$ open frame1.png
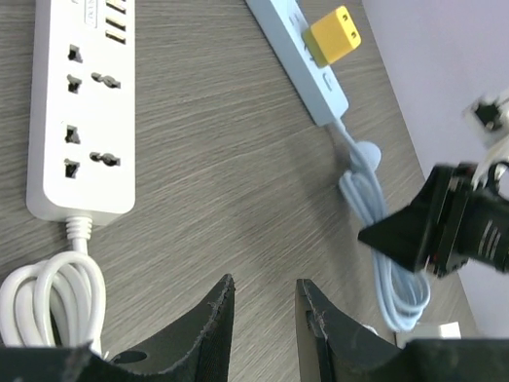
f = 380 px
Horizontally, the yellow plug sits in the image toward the right.
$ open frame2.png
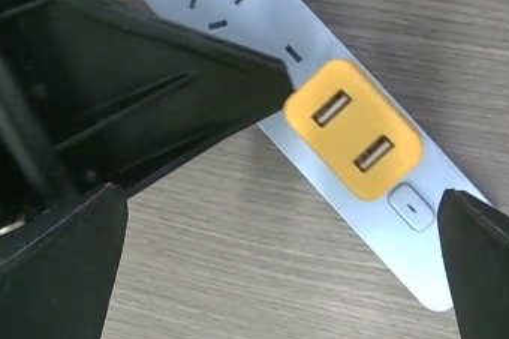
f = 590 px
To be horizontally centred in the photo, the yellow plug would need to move left.
